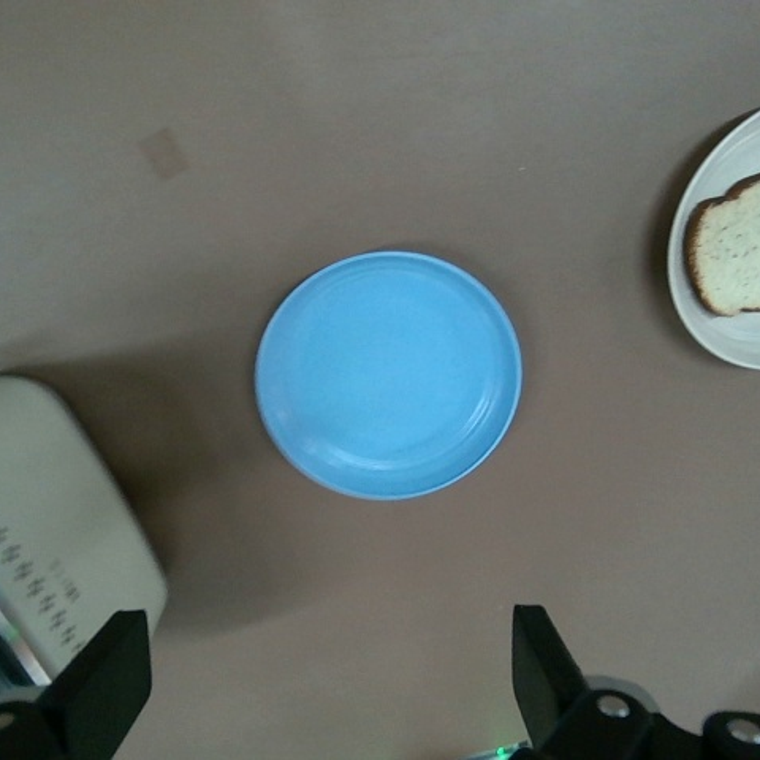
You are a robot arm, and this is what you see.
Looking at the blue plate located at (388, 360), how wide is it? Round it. 8 in
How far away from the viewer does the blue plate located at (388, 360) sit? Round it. 19 in
